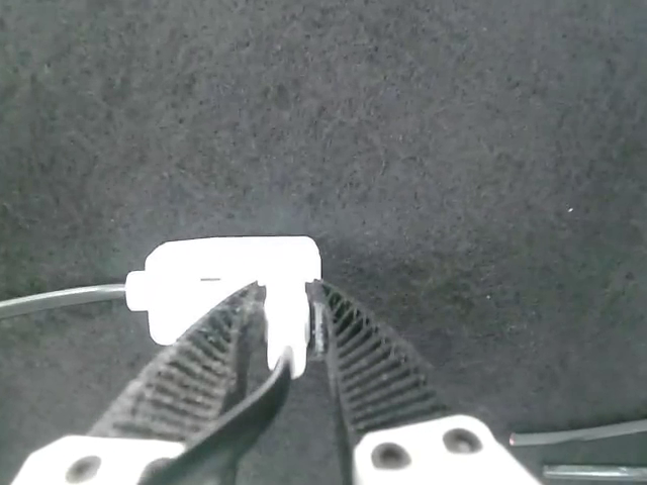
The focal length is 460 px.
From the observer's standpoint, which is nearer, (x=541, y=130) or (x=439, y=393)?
(x=439, y=393)

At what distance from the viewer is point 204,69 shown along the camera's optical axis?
5.55 inches

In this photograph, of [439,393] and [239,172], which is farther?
[239,172]

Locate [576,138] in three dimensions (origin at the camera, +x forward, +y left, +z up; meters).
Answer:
(0.149, -0.083, 0.031)

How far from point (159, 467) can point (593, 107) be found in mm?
157

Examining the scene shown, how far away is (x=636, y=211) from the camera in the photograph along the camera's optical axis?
0.152 meters

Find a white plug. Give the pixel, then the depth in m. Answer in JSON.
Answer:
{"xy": [222, 268], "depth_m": 0.132}

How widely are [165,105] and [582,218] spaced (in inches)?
5.46

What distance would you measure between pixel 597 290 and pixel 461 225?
5.2cm

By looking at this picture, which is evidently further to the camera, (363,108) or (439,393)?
(363,108)

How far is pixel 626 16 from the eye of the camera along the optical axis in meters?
0.145

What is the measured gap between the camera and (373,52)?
0.467 feet

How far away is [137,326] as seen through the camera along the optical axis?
0.149 meters

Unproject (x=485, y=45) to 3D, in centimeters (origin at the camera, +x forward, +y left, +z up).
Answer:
(14.4, -5.2, 5.9)

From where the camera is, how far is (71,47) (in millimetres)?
139

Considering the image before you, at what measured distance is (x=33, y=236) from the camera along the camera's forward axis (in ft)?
0.474

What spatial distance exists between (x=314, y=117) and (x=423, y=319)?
2.95 inches

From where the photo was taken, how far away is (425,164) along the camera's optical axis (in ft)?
0.483
